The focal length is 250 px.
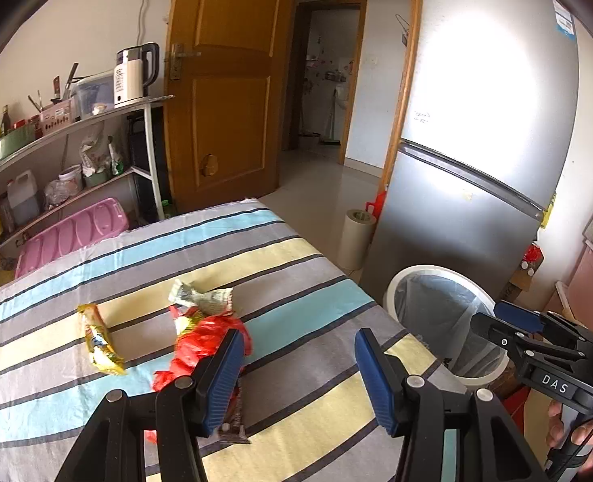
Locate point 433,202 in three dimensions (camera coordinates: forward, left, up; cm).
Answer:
(62.1, -38.6, 11.8)

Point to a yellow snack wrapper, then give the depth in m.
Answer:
(100, 341), 0.170 m

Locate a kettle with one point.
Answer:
(132, 75)

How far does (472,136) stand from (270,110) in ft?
3.905

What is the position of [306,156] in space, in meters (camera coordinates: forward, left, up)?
(2.706, -0.112, 0.962)

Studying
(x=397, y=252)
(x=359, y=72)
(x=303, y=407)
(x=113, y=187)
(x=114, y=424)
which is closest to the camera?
(x=114, y=424)

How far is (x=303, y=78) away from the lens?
253.8 cm

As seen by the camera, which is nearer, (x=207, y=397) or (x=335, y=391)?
(x=207, y=397)

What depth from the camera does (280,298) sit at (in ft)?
0.868

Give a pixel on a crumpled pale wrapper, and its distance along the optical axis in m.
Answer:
(200, 295), 0.237 m

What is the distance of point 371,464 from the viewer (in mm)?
123

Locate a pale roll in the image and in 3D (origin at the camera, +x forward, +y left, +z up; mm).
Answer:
[356,239], at (1008, -247, 10)

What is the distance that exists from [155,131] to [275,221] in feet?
3.140

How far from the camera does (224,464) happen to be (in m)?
0.118

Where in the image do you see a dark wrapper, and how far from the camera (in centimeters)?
[234,424], 14.4 centimeters

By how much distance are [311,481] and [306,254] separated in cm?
26.9

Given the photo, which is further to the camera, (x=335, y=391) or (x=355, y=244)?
(x=355, y=244)

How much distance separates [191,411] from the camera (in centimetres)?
5.9

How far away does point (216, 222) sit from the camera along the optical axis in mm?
387

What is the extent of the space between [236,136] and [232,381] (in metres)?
1.376

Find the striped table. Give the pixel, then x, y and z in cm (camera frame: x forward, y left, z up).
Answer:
(288, 269), at (30.7, 1.0, -3.5)

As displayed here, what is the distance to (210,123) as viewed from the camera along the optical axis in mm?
1090

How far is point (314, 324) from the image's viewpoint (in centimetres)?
23.9
